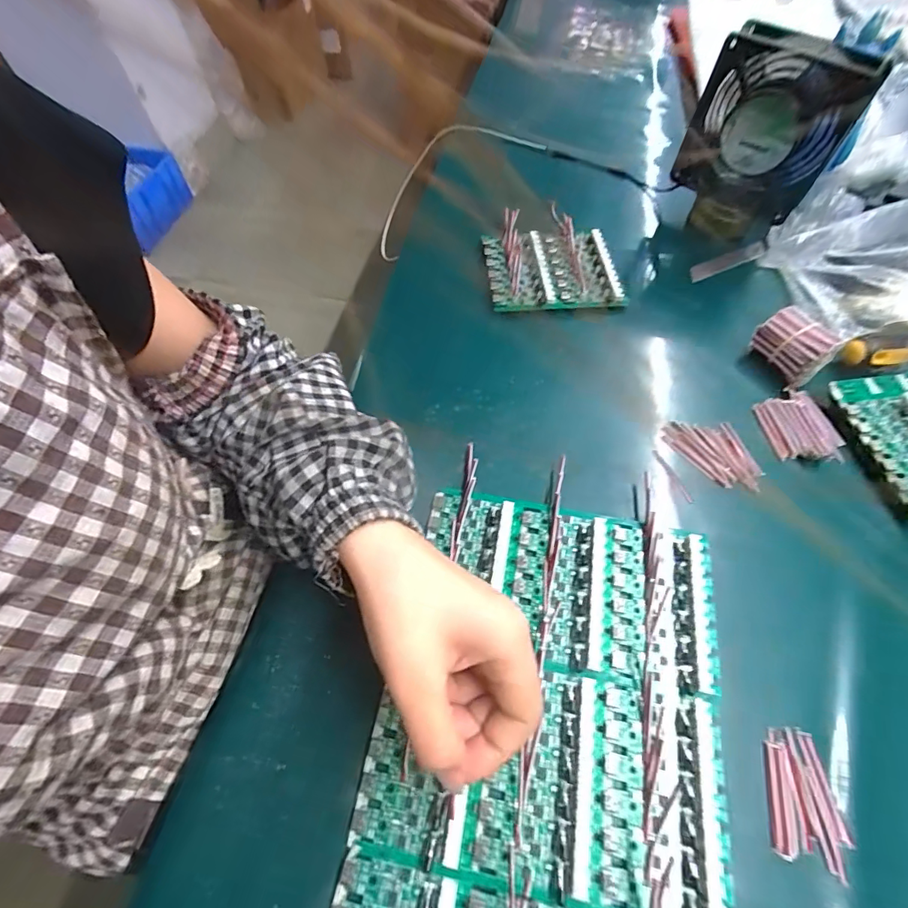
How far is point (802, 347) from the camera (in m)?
0.355
